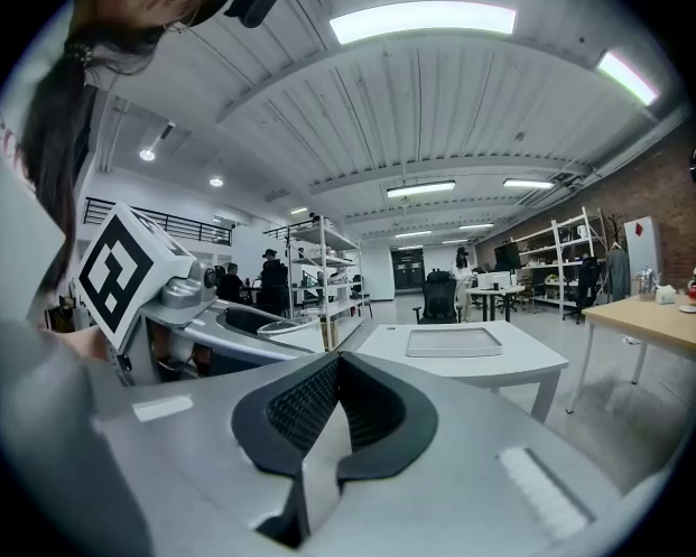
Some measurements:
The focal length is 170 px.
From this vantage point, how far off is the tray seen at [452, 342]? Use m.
0.47
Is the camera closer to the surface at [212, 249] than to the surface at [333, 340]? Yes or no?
No.
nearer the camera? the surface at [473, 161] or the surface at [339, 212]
surface at [473, 161]
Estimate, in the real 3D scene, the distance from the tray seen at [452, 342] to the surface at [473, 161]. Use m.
2.17
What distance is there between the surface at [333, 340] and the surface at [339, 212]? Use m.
2.48
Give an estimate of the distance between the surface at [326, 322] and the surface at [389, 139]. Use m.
1.92
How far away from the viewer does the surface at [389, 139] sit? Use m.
1.37
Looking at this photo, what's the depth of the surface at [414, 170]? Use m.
1.71
